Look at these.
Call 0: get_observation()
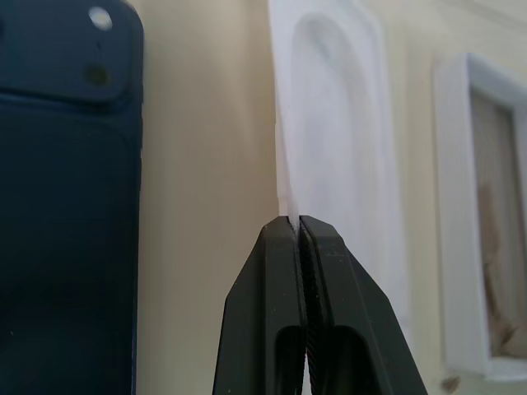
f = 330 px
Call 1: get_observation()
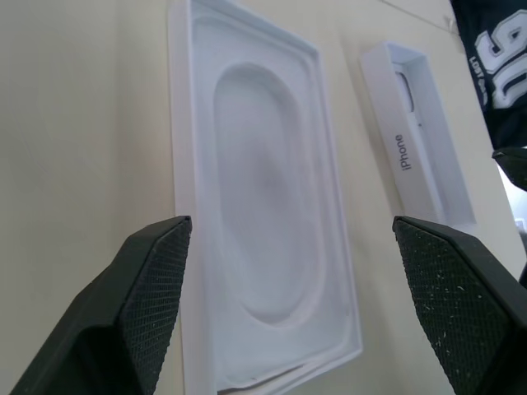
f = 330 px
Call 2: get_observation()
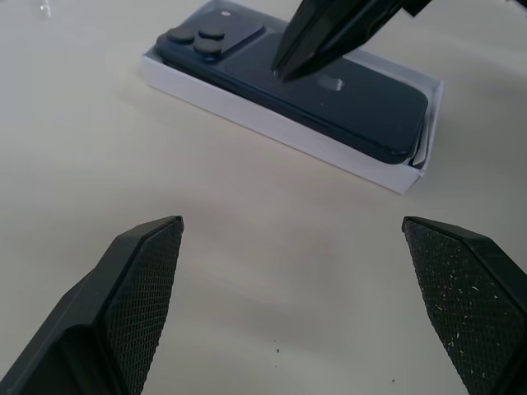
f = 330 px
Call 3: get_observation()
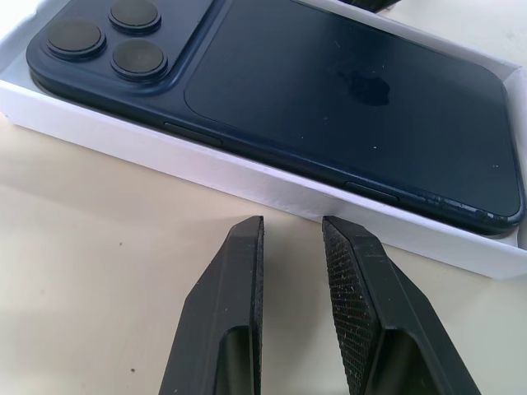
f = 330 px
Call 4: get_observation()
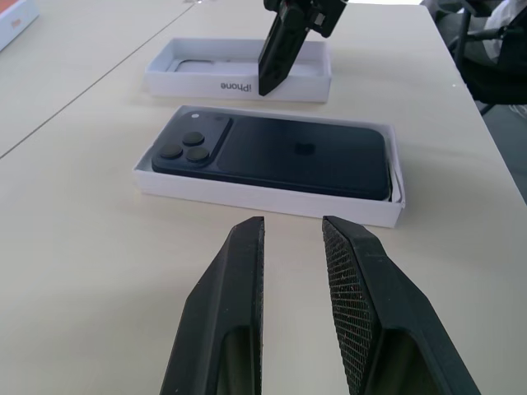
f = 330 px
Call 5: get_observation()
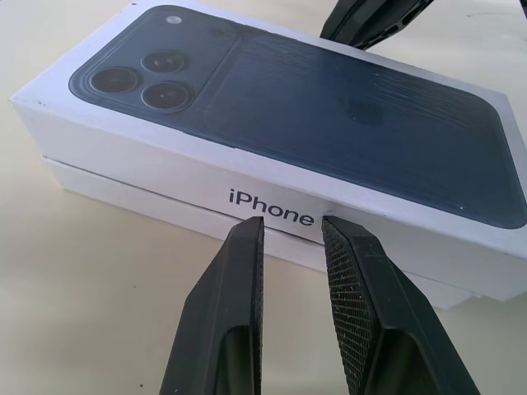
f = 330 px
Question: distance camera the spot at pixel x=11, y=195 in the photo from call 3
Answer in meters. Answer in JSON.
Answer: {"answer_m": 0.096}

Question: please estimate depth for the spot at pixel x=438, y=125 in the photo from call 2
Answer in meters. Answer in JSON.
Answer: {"answer_m": 0.226}

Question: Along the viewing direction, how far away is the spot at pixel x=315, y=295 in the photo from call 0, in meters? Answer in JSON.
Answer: {"answer_m": 0.065}

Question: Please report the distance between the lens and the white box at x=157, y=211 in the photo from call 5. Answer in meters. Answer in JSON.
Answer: {"answer_m": 0.126}

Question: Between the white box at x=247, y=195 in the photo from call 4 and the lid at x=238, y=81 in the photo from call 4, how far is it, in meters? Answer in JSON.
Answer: {"answer_m": 0.143}

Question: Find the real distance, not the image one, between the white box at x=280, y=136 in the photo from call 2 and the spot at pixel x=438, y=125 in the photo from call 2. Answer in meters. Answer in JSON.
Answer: {"answer_m": 0.119}

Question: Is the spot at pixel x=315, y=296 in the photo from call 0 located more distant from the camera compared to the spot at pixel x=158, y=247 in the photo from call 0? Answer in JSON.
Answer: {"answer": false}

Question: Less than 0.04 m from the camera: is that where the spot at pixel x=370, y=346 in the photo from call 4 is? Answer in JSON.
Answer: {"answer": false}

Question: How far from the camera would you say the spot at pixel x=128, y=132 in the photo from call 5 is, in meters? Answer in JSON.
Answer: {"answer_m": 0.096}

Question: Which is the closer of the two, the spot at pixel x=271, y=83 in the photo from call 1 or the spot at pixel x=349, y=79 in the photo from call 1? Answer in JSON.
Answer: {"answer": "spot at pixel x=271, y=83 in the photo from call 1"}

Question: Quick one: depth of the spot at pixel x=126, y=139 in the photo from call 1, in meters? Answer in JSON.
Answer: {"answer_m": 0.132}

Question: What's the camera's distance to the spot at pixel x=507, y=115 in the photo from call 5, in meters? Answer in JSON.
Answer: {"answer_m": 0.138}

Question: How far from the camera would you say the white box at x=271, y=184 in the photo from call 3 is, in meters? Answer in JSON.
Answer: {"answer_m": 0.092}

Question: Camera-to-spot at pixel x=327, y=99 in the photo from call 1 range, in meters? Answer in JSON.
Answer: {"answer_m": 0.213}

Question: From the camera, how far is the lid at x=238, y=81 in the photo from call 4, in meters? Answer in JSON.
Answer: {"answer_m": 0.298}

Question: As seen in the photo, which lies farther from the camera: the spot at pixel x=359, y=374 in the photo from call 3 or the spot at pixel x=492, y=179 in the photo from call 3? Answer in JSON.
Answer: {"answer": "spot at pixel x=492, y=179 in the photo from call 3"}

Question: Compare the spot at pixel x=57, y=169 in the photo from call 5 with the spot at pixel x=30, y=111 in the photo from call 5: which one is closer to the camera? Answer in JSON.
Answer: {"answer": "spot at pixel x=30, y=111 in the photo from call 5"}

